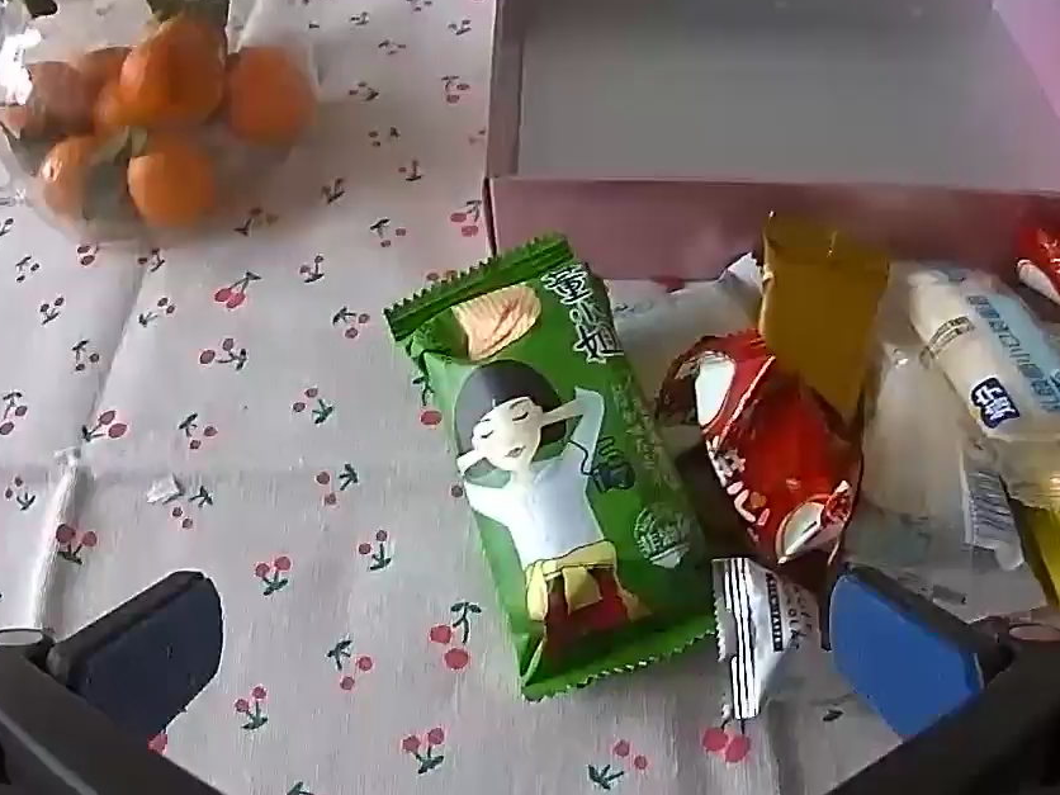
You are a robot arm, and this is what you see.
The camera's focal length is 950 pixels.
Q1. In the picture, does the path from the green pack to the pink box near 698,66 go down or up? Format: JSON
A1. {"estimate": "up"}

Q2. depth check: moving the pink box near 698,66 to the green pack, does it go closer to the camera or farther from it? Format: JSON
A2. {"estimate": "closer"}

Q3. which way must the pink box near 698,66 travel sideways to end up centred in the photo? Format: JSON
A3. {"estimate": "left"}

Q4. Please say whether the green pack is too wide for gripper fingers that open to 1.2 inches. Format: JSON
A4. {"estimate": true}

